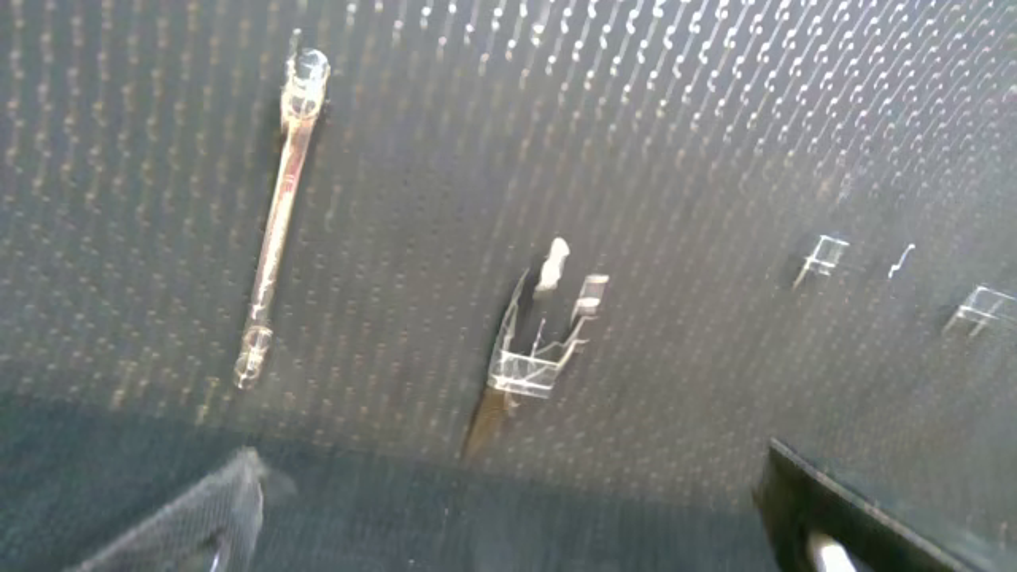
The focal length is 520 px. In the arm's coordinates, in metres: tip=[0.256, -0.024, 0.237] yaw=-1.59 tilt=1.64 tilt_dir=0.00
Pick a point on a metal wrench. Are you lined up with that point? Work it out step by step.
Metal wrench: pixel (274, 224)
Going straight down, the gripper lands: below the picture
Gap right in the picture ≈ -0.136 m
Gap up in the picture ≈ 0.221 m
Picture right, in the arm's axes = (cos(yaw), sin(yaw)) = (cos(-1.59), sin(-1.59)) = (-0.019, -1.000)
Picture up, in the arm's axes = (-sin(yaw), cos(yaw)) = (1.000, -0.019)
Move = gap right × picture right + gap up × picture up = -0.136 × (-0.019, -1.000) + 0.221 × (1.000, -0.019) = (0.224, 0.132) m
Goal = tip + move = (0.256, -0.024) + (0.224, 0.132) = (0.480, 0.108) m
Distance to move = √(0.224² + 0.132²) = 0.260 m
Lined up (within 0.02 m)? 0.260 ≥ 0.02, so no
